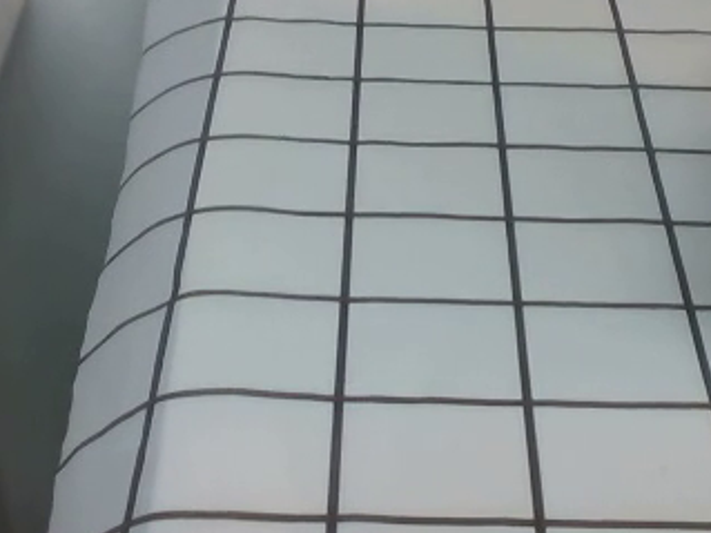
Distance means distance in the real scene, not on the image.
Work out how far point column 128, row 284 is from point column 582, row 429. -> I get 0.146 meters.
How far is point column 330, row 391 from where the picture was taken? -> The depth is 0.366 meters.
how far point column 279, row 337 from point column 330, row 391 -> roughly 0.026 meters
Check which of point column 103, row 188 and point column 279, row 337 is farther from the camera. -> It's point column 103, row 188.
Looking at this photo, what's the depth of point column 582, row 429? -> 0.355 meters, roughly.
how far is it point column 30, row 248 to point column 219, row 161 -> approx 0.285 meters
What's the z-distance of point column 30, row 248 from the camera? -> Its depth is about 0.708 meters.
